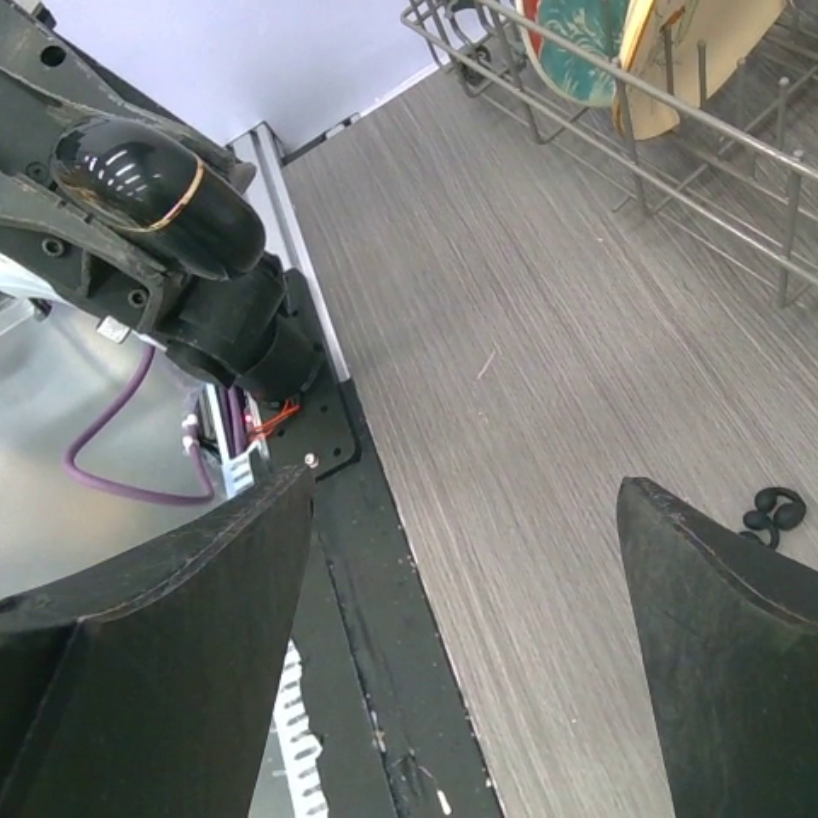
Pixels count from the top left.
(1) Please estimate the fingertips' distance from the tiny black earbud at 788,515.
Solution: 0.281 m
